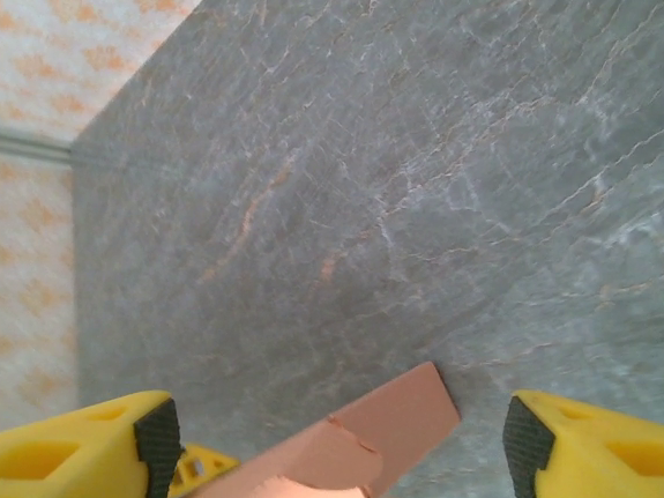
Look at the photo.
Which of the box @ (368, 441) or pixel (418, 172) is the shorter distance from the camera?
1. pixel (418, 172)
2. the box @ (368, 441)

2.

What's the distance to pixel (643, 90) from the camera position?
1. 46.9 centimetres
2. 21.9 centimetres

2.

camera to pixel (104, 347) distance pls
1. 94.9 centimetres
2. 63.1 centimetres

2.

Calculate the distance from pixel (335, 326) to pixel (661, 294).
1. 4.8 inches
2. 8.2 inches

2.

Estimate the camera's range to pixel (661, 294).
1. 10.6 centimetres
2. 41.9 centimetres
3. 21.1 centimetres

3.

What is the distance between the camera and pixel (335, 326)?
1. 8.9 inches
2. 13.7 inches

2.

